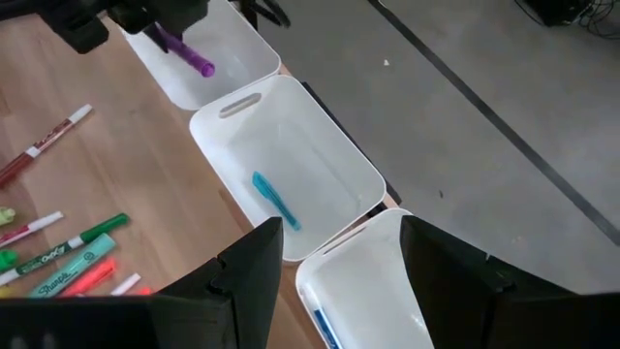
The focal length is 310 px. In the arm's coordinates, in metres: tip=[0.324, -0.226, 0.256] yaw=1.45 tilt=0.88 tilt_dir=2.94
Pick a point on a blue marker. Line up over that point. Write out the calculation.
Blue marker: pixel (272, 198)
Spot straight below the gripper: (300, 312)
Offset right in the picture ≈ -0.038 m
Offset up in the picture ≈ 0.126 m
Picture right, in the arm's axes = (cos(yaw), sin(yaw)) = (cos(1.45), sin(1.45)) = (0.121, 0.993)
Picture up, in the arm's axes = (-sin(yaw), cos(yaw)) = (-0.993, 0.121)
Move = offset right × picture right + offset up × picture up = -0.038 × (0.121, 0.993) + 0.126 × (-0.993, 0.121) = (-0.130, -0.022) m
New position = tip + move = (0.324, -0.226) + (-0.130, -0.022) = (0.194, -0.248) m
Length of the move = √((-0.130)² + (-0.022)²) = 0.132 m
Lined up already (within 0.02 m)? 0.132 ≥ 0.02, so no
